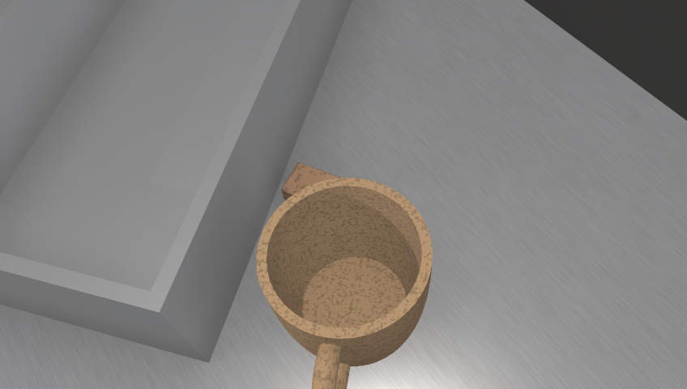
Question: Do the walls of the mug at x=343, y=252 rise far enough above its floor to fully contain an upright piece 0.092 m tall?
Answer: No

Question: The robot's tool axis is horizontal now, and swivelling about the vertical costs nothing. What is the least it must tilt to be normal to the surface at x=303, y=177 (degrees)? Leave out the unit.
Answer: 90

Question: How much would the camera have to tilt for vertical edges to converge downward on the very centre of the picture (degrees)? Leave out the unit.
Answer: 31

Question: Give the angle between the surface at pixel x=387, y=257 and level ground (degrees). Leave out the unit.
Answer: 77

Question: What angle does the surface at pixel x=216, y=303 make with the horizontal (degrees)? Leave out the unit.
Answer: 90

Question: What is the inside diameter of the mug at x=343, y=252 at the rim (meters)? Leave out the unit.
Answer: 0.068

